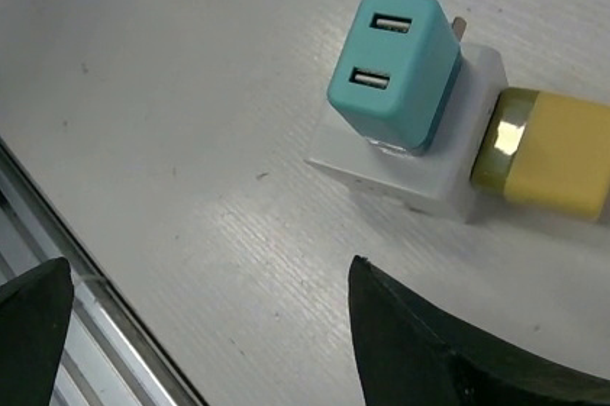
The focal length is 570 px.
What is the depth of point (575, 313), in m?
0.221
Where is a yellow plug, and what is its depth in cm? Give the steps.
Location: (564, 154)
Edges: (539, 205), (564, 96)
Span in pixels = sqrt((564 - 539)**2 + (205 - 96)**2) = 112 px
Actual span ~ 4.1 cm
Distance = focal length * actual span / span in pixels = 570 * 4.1 / 112 = 20.9 cm
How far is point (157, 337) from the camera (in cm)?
32.4
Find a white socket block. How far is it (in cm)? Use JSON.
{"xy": [412, 161], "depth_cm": 20.5}
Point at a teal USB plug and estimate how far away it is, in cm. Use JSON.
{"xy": [394, 70], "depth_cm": 16.8}
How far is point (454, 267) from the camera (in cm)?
24.8
